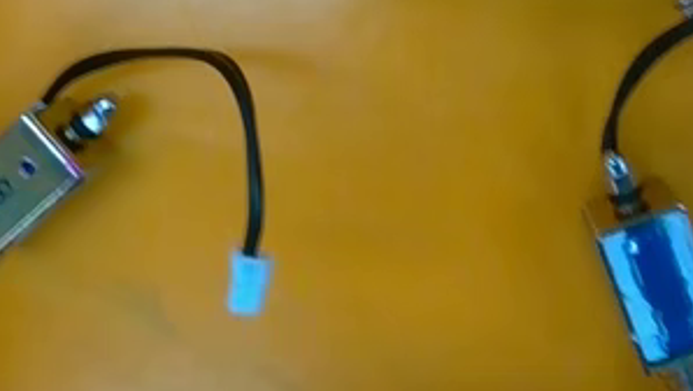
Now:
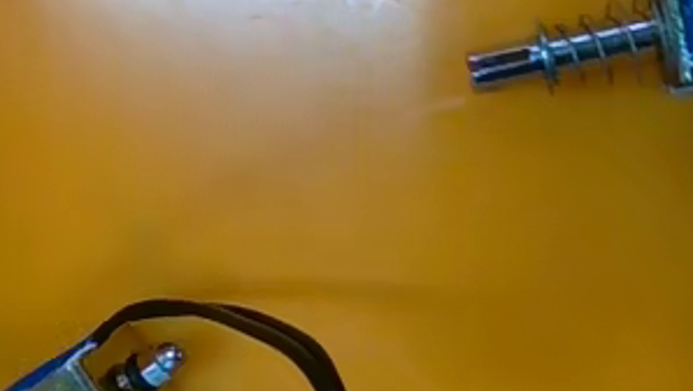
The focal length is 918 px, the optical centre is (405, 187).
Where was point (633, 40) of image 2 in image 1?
out of view
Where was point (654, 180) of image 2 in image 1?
[511, 31]
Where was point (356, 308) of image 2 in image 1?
[277, 121]
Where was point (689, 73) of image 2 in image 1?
out of view
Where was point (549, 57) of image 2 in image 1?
out of view
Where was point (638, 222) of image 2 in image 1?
[497, 63]
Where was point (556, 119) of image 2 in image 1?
out of view
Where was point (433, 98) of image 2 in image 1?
out of view
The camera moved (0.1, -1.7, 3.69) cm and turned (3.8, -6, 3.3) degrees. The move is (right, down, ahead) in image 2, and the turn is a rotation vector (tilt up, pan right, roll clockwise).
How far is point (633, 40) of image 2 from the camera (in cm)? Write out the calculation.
In image 1: out of view, so can't triangulate
Depth ≈ 10.8 cm
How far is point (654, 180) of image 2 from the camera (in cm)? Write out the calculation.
In image 1: (511, 31)
Lens distortion: small
With the camera's turn undone = (511, 31) rotated by (-3.8, 6, -3.3) degrees = (601, 82)
Shift in y = 82 - 180 = -98 px
Pixels from centre = 82 - 187 = -105 px
Depth = (focal length × move down - pixels from centre × move ahead) / shift = (918 × (-1.7) - (-105) × 3.69) / (-98) = (-1560.6 - (-387.45)) / (-98) = -1173.15 / (-98) = 12.0 cm
